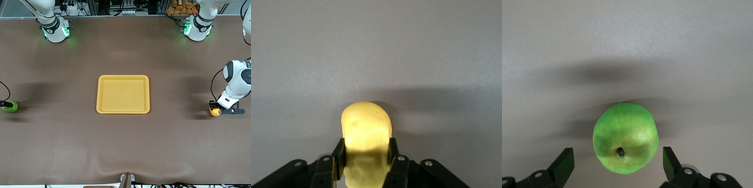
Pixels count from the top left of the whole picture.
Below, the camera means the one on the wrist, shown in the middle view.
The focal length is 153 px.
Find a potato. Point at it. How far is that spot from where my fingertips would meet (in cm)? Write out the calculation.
Where the fingertips would meet: at (368, 152), depth: about 16.4 cm
Potato: at (366, 135), depth: about 14.4 cm
Forward = object depth - fingertip depth = 14.4 - 16.4 = -2.0 cm
Right of the fingertips: about 0.0 cm
Down from the fingertips: about -2.5 cm
Total distance = sqrt(forward^2 + right^2 + down^2) = sqrt((-2.0)^2 + 0.0^2 + (-2.5)^2) = 3.2 cm
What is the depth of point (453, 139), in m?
0.17
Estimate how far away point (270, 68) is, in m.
0.18
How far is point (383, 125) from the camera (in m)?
0.15
